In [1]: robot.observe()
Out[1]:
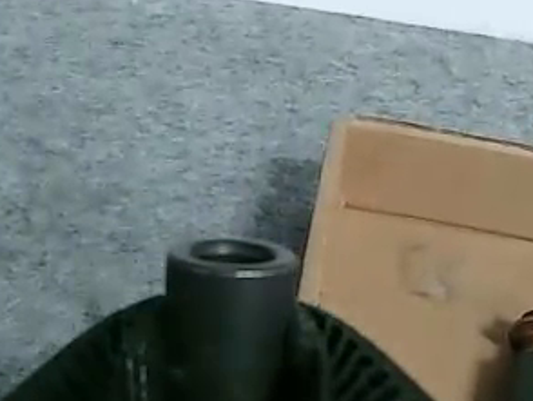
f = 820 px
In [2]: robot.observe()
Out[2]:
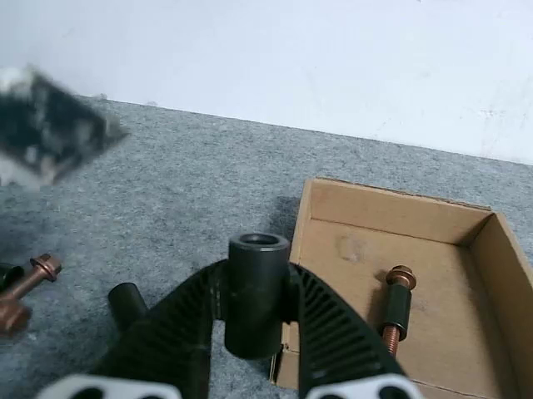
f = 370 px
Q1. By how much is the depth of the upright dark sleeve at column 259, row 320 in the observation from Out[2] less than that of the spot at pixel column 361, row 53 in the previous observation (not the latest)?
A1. 31.0 cm

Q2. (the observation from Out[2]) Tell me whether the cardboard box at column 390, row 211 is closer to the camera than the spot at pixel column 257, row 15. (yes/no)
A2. yes

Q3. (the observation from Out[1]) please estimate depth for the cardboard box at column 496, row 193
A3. approx. 30.8 cm

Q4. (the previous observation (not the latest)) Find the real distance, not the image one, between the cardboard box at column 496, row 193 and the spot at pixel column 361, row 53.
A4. approx. 14.4 cm

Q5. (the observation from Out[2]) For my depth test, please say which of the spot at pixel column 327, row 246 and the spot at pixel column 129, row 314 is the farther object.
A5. the spot at pixel column 327, row 246

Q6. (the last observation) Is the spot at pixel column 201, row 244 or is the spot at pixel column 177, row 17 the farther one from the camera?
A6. the spot at pixel column 177, row 17

